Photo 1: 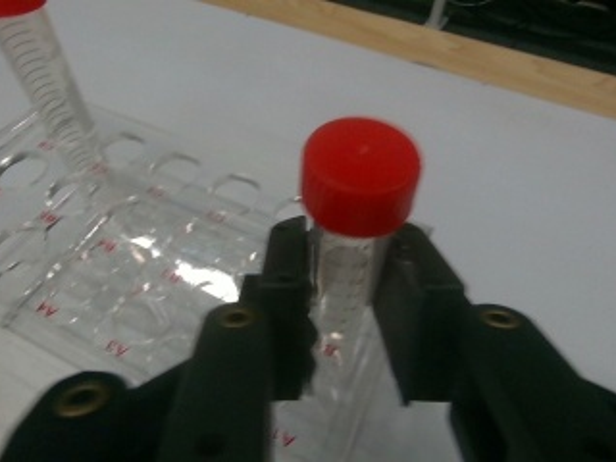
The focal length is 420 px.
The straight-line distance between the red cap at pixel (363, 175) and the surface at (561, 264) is 20 centimetres.
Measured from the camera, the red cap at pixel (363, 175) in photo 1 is 6 centimetres away.
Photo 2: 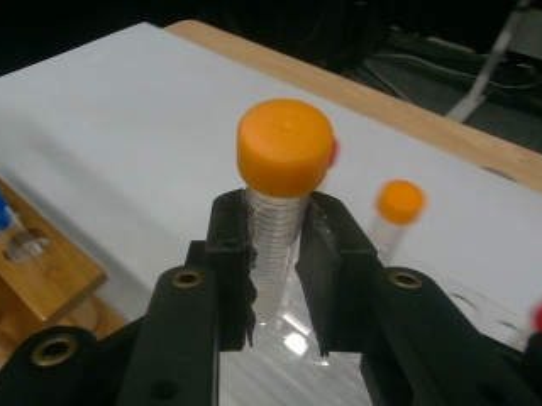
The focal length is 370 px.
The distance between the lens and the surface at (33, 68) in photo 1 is 13 centimetres.
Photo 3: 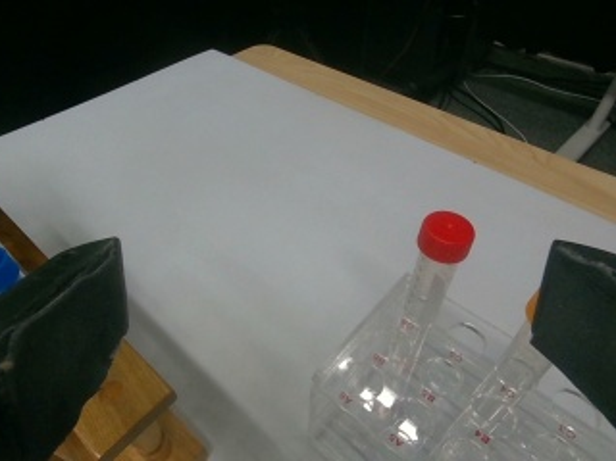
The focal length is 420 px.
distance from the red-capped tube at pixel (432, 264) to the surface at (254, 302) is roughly 15 centimetres
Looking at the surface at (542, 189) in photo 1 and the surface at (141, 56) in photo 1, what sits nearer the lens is the surface at (542, 189) in photo 1.
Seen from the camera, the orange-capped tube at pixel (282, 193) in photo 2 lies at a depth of 7 centimetres.
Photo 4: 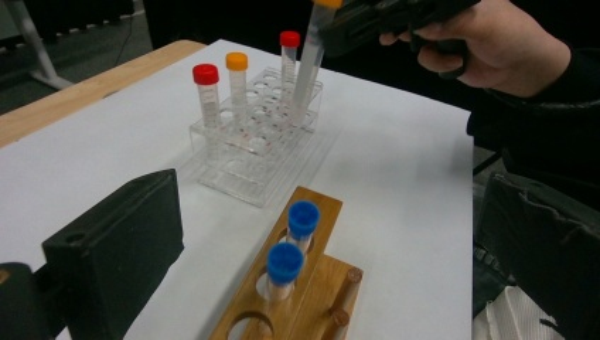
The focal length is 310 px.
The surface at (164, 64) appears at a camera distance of 57 centimetres.
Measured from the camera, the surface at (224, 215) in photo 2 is 9 centimetres away.
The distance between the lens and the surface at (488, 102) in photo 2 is 169 centimetres.
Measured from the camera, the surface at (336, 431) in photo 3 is 20 centimetres away.
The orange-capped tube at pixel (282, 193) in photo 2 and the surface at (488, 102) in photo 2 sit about 193 centimetres from each other.
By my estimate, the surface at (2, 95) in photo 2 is 42 centimetres from the camera.
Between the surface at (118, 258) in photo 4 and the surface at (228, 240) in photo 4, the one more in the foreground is the surface at (118, 258) in photo 4.
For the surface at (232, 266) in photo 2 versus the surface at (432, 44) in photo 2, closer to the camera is the surface at (232, 266) in photo 2.
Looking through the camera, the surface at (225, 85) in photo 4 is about 49 centimetres away.
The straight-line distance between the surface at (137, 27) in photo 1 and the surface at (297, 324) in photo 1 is 35 centimetres.
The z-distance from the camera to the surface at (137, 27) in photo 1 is 34 centimetres.
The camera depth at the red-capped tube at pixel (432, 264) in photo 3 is 18 centimetres.
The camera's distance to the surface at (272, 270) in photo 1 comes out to 8 centimetres.
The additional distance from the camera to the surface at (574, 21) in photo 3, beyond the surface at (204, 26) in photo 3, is 58 centimetres.
